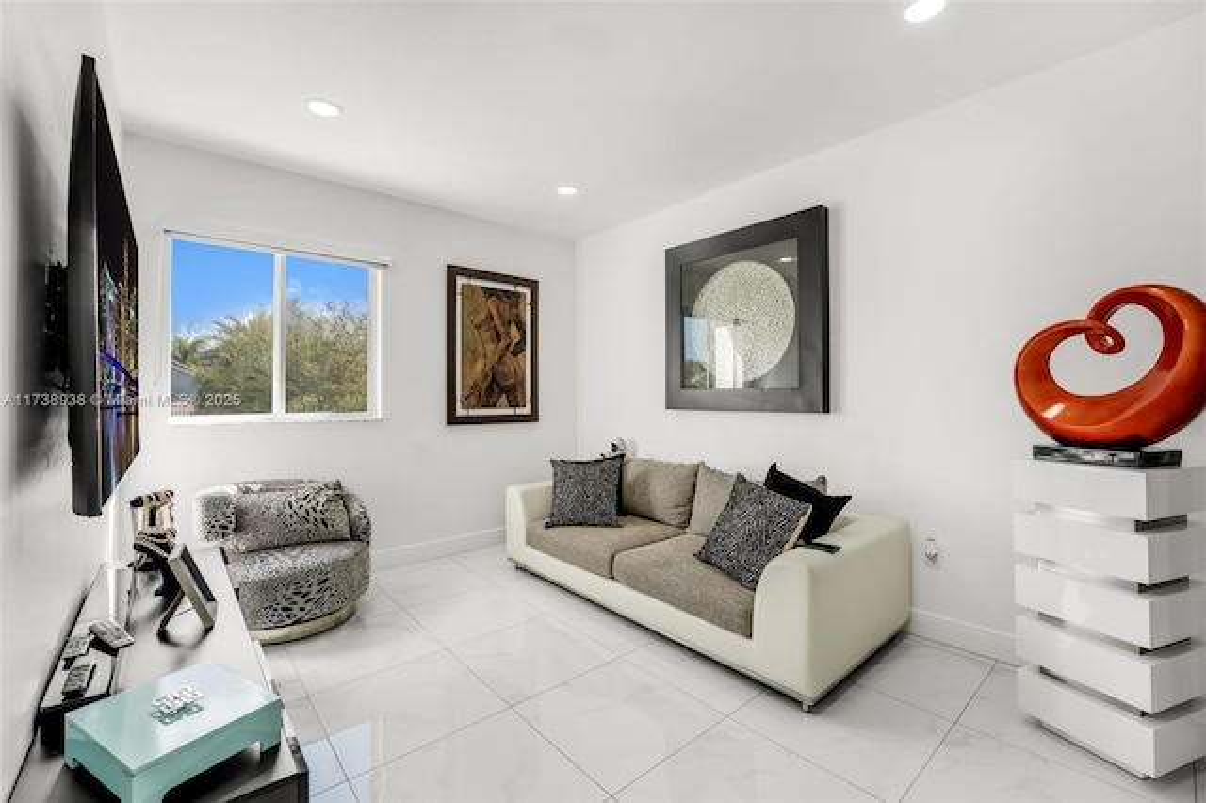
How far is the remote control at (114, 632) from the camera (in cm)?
131.1
